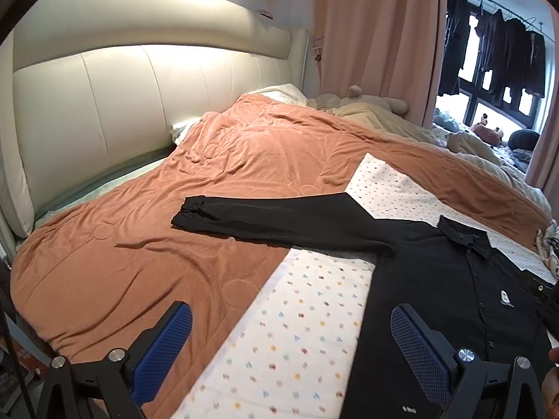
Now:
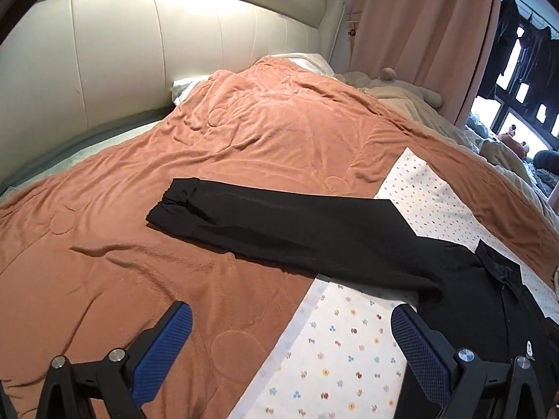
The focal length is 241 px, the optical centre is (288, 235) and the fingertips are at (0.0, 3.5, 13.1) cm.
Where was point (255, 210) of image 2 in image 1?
[247, 211]
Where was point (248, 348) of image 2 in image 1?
[246, 288]
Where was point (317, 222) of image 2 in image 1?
[291, 214]
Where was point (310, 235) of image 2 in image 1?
[286, 222]
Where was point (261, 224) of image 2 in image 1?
[252, 218]
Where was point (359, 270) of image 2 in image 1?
[324, 239]
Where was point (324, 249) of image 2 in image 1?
[297, 230]
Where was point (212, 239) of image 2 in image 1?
[219, 230]
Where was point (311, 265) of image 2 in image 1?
[288, 240]
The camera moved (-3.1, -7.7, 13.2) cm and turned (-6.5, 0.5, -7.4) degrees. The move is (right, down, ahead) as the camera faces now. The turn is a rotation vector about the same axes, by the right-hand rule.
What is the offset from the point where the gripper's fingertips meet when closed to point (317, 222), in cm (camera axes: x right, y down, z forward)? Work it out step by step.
In image 1: (291, 214)
Lens distortion: small
With the camera's turn undone = (291, 214) rotated by (6.5, -0.5, 7.4) degrees = (293, 187)
Parallax in y = 187 - 222 = -35 px
Pixels from centre = 187 - 235 = -48 px
Depth = (focal length * move down - pixels from centre * move ahead) / parallax = (241 * (-7.7) - (-48) * 13.2) / (-35) = (-1855.7 - (-633.6)) / (-35) = -1222.1 / (-35) = 34.9 cm
Right of the camera = (x - centre x) * depth / focal length = (317 - 288) * 34.9 / 241 = 4.2 cm
Down from the camera = (y - centre y) * depth / focal length = (222 - 235) * 34.9 / 241 = -1.9 cm
From the fingertips = (right, down, depth) - fingertips = (4.2, -1.9, 34.9) - (0.0, 3.5, 13.1) = (4.2, -5.4, 21.8) cm
Between the fingers? no
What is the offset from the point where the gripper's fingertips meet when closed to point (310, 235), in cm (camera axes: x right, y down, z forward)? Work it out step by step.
In image 1: (286, 222)
Lens distortion: small
With the camera's turn undone = (286, 222) rotated by (6.5, -0.5, 7.4) degrees = (287, 194)
Parallax in y = 194 - 235 = -41 px
Pixels from centre = 194 - 235 = -41 px
Depth = (focal length * move down - pixels from centre * move ahead) / parallax = (241 * (-7.7) - (-41) * 13.2) / (-41) = (-1855.7 - (-541.2)) / (-41) = -1314.5 / (-41) = 32.1 cm
Right of the camera = (x - centre x) * depth / focal length = (310 - 288) * 32.1 / 241 = 2.9 cm
Down from the camera = (y - centre y) * depth / focal length = (235 - 235) * 32.1 / 241 = 0.0 cm
From the fingertips = (right, down, depth) - fingertips = (2.9, 0.0, 32.1) - (0.0, 3.5, 13.1) = (2.9, -3.5, 19.0) cm
Between the fingers? no
